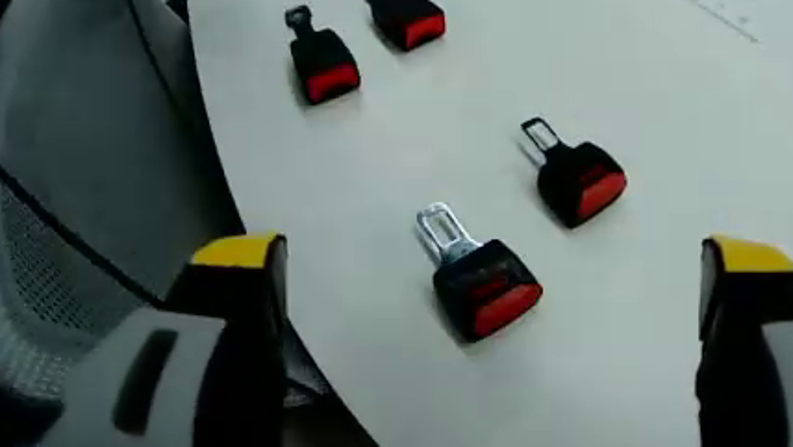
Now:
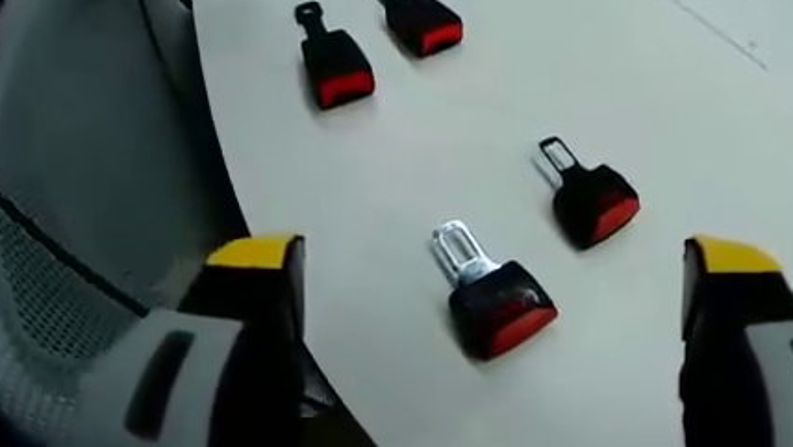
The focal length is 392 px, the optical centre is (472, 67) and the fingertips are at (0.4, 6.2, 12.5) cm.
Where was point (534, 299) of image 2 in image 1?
[517, 276]
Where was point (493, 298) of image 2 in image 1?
[475, 276]
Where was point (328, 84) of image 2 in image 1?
[316, 80]
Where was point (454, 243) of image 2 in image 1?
[438, 225]
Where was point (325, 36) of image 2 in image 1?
[313, 35]
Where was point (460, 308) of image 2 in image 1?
[444, 288]
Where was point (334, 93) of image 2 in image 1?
[321, 88]
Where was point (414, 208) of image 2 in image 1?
[400, 195]
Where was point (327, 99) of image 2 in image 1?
[315, 94]
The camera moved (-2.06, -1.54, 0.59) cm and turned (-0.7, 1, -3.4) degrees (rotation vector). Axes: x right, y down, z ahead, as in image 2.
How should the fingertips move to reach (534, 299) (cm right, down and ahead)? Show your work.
Match in image 1: (517, 276)
Lens distortion: too large to triangulate
Depth ~ 18.8 cm
Right of the camera ~ 3.4 cm
Down from the camera ~ 12.8 cm
From the fingertips = (right, down, depth) - fingertips = (3.4, 12.8, 18.8) - (0.4, 6.2, 12.5) = (3.0, 6.6, 6.3) cm
Is that point where the fingertips would close? no
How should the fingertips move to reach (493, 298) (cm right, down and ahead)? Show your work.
Match in image 1: (475, 276)
Lens distortion: too large to triangulate
Depth ~ 18.8 cm
Right of the camera ~ 1.1 cm
Down from the camera ~ 12.7 cm
From the fingertips = (right, down, depth) - fingertips = (1.1, 12.7, 18.8) - (0.4, 6.2, 12.5) = (0.7, 6.5, 6.3) cm
Is that point where the fingertips would close? no
